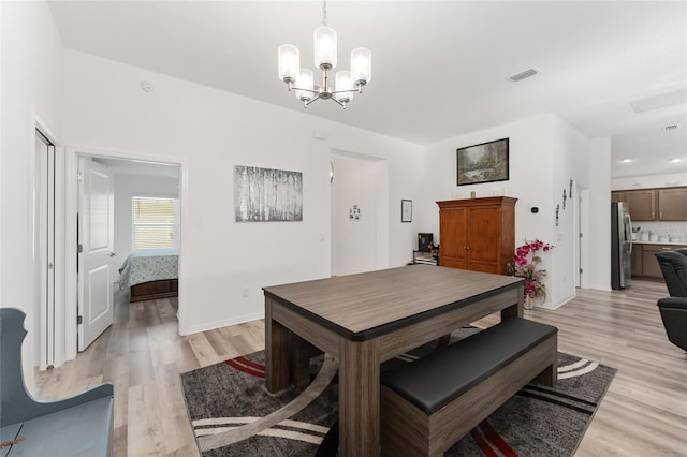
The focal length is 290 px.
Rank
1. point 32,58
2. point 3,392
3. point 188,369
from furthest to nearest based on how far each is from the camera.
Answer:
point 188,369
point 32,58
point 3,392

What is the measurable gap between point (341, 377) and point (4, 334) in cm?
133

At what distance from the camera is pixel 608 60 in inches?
110

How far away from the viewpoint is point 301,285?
2.23m

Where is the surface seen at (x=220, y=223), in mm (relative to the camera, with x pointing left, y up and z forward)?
(1491, 59, 3494)

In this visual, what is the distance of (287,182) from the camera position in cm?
402

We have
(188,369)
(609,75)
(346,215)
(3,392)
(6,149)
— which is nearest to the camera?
(3,392)

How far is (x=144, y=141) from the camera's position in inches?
120

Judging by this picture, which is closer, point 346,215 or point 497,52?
point 497,52

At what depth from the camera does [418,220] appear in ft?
19.2

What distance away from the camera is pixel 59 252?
261 centimetres

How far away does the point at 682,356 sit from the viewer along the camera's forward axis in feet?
8.78

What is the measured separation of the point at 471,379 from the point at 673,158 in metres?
8.52

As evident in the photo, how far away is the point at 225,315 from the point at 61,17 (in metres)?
3.13

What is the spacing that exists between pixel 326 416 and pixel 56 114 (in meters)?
3.28

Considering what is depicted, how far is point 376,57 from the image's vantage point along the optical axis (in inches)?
109

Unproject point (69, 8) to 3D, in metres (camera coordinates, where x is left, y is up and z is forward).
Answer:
(2.09, 1.68, 2.19)

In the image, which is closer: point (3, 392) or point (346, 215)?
point (3, 392)

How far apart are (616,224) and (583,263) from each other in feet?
2.85

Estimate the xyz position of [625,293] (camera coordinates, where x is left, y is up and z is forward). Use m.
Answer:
(-4.93, -1.14, 5.04)

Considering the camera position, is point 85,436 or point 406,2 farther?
point 406,2

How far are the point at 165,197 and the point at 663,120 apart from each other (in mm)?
9631

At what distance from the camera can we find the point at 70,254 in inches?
106
